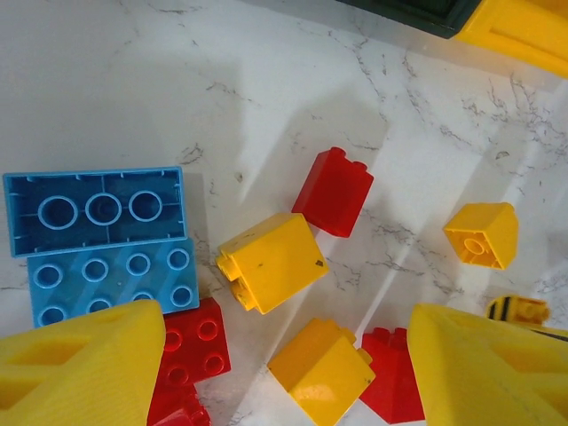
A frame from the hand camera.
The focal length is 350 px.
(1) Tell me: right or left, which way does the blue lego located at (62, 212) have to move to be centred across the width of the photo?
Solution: Right.
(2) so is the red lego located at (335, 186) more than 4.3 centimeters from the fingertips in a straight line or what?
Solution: Yes.
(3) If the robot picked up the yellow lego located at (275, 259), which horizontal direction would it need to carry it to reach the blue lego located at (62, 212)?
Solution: Left.
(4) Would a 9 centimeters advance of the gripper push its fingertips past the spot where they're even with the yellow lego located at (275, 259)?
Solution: Yes.
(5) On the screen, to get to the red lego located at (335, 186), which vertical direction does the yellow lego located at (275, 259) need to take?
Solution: Up.
